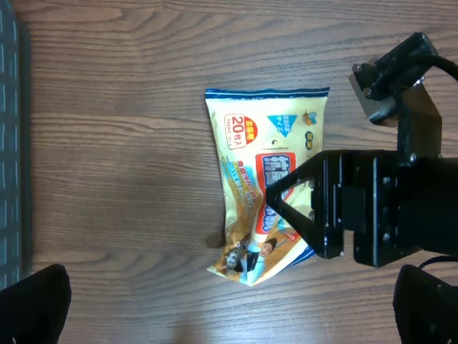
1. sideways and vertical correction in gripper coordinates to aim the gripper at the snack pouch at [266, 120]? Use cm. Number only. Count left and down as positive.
(-4.3, 2.4)
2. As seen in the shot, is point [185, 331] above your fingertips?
no
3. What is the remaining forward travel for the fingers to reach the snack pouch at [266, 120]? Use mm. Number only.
250
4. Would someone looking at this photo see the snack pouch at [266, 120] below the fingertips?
no
